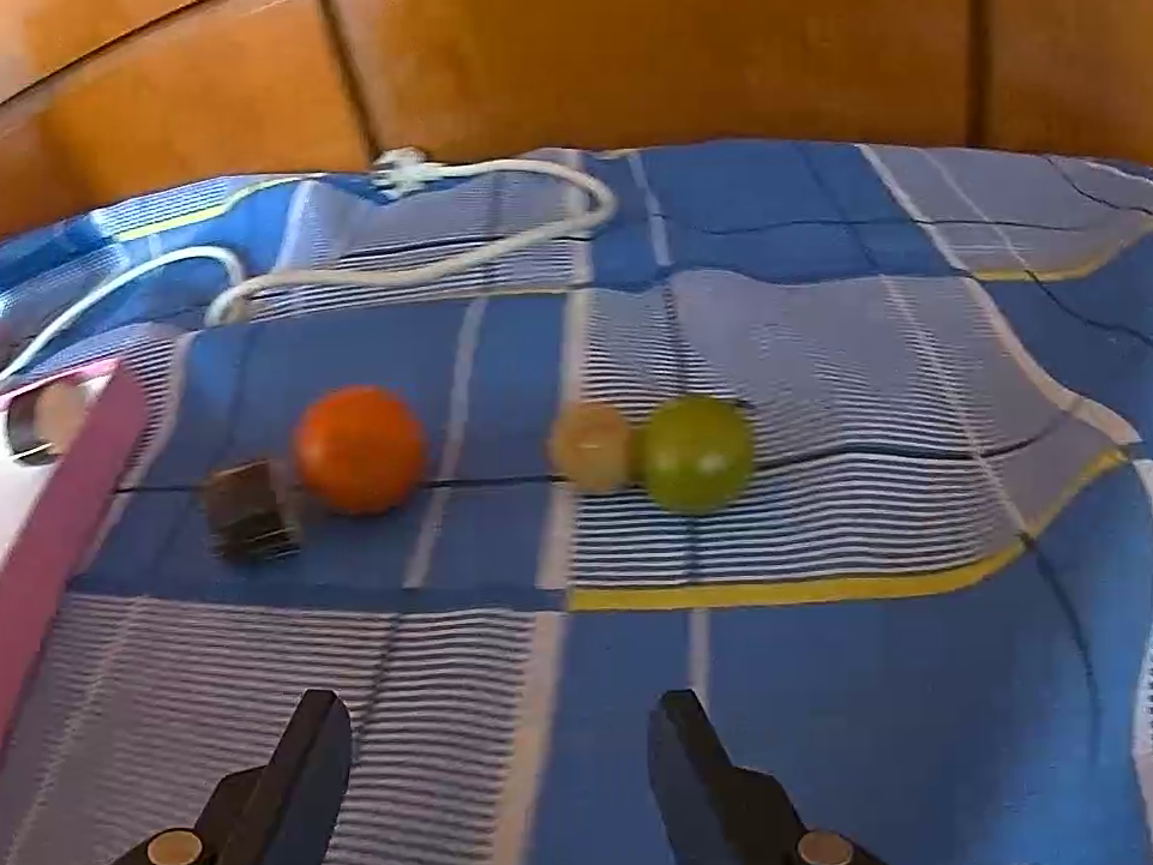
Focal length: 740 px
Is the breadth of the yellowish fruit near (593, 446) smaller than 5 centimetres?
(A) Yes
(B) No
=> (A)
Pick the nearer of the blue checked cloth near (935, 632) and the small dark block near (251, 512).
(A) the blue checked cloth
(B) the small dark block
=> (A)
Could you estimate how far the green fruit near (697, 452) is from the camera?
(A) 10 centimetres
(B) 19 centimetres
=> (B)
